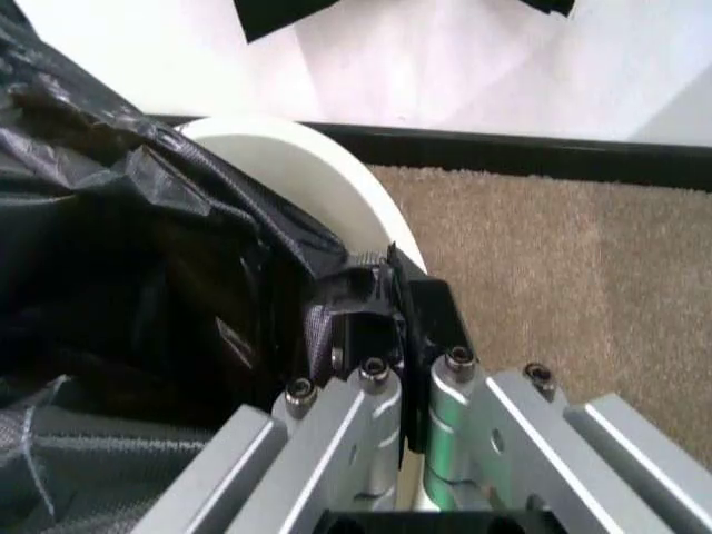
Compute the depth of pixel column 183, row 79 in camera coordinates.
Looks like 51.6 cm.
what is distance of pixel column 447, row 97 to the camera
45.6 cm from the camera.
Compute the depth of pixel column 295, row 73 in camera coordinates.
It's about 47.4 cm away.
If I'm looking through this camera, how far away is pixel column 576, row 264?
Pixel column 576, row 264 sits about 45.9 cm away.
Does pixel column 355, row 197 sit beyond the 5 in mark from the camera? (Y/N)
Y
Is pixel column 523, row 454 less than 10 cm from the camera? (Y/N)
Y
